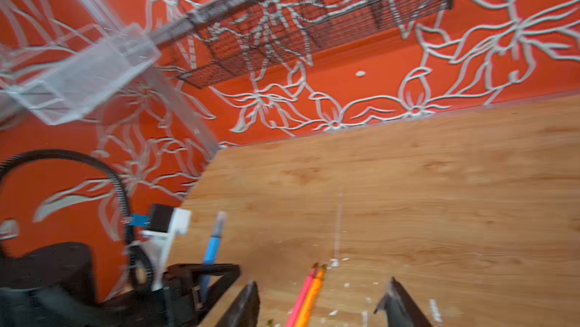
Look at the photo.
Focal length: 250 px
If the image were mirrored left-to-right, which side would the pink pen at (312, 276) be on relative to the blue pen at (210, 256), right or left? left
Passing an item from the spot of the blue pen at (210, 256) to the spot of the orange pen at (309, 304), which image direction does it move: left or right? right
